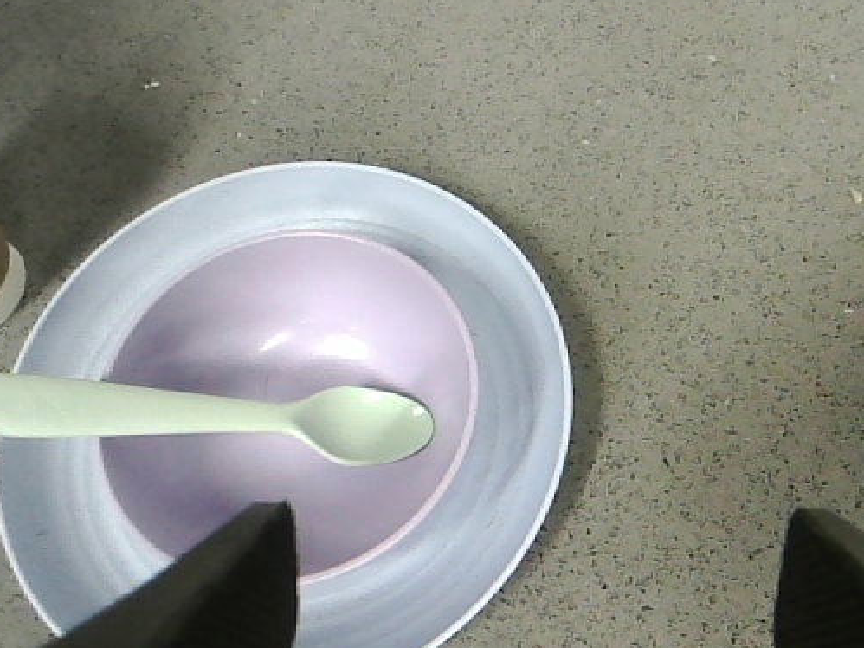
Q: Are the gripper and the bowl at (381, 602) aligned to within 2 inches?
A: no
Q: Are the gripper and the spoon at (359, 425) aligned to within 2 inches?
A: no
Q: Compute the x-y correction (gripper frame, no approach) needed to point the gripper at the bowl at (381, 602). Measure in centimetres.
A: The in-plane displacement from the gripper axis to the bowl at (381, 602) amounts to 6.0 centimetres to the left and 12.9 centimetres down.
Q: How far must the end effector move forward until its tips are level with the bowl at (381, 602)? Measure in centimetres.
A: The bowl at (381, 602) is 16.0 centimetres ahead.
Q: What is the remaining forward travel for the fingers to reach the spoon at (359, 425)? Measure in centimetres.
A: I'd say 19.9 centimetres.
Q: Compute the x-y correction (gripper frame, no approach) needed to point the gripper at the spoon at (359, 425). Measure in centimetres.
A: Shift 7.2 centimetres to the left and 7.6 centimetres down.
